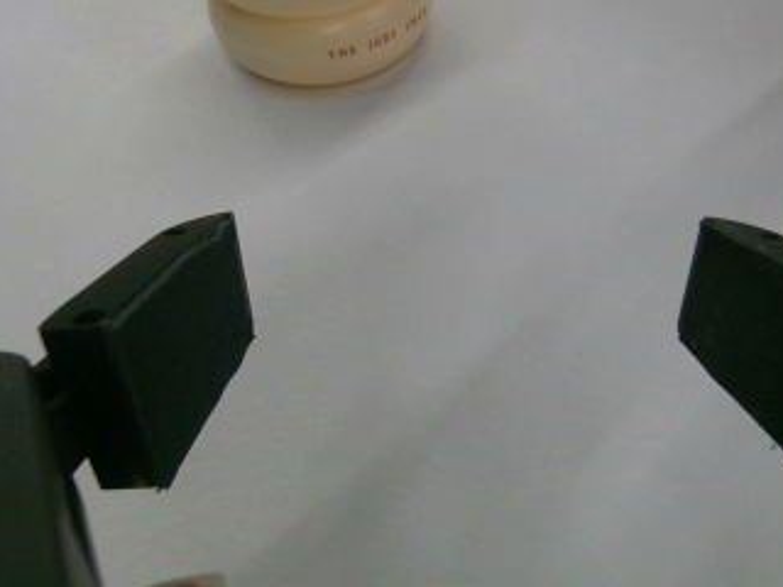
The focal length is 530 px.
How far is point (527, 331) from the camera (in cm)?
17.3
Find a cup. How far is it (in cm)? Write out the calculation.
Pixel: (321, 37)
Endpoints: (223, 44), (412, 44)
Apparent size = 412 − 223 = 189 px
True size ≈ 8.2 cm
Depth = focal length × true size ÷ apparent size = 530 × 8.2 ÷ 189 = 23.0 cm
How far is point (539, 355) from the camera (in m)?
0.17
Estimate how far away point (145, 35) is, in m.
0.27
